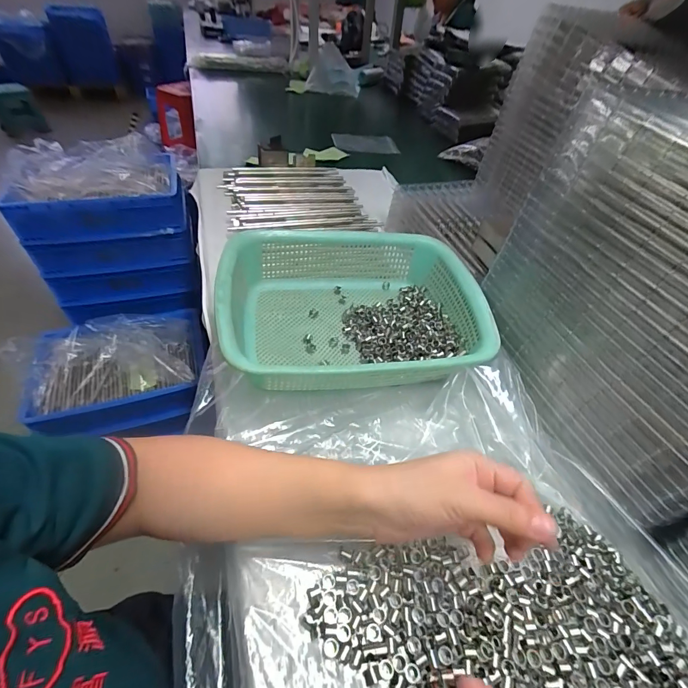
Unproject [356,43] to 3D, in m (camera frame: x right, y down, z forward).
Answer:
(0.057, -1.328, 1.611)

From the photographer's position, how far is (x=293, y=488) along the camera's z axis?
262mm

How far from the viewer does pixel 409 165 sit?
1012 millimetres

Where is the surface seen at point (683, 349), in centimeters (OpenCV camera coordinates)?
(24.2, 0.4, 26.0)

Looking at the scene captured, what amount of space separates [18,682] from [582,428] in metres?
0.416

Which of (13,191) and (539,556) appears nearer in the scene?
(539,556)

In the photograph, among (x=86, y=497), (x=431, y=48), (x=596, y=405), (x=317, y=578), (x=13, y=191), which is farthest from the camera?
(x=431, y=48)

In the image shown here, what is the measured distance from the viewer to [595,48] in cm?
44.6

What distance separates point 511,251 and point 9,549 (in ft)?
1.502

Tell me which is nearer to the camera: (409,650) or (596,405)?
(409,650)

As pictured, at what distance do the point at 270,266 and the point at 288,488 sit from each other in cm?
31.0

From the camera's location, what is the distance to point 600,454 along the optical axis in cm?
33.1

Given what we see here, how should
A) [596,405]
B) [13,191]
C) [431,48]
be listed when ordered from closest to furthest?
1. [596,405]
2. [13,191]
3. [431,48]

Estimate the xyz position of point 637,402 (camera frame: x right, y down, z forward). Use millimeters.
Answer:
(239, 48, 296)

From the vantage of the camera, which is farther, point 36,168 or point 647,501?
point 36,168

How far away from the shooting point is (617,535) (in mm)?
320

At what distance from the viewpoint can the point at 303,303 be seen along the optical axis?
49.0 centimetres

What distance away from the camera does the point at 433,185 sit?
2.140 ft

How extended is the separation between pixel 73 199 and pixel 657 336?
1.141m

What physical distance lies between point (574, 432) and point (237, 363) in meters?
0.325

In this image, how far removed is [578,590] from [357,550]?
179 millimetres

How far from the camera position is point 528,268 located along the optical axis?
0.374 m

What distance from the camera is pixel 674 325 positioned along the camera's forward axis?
26.1cm
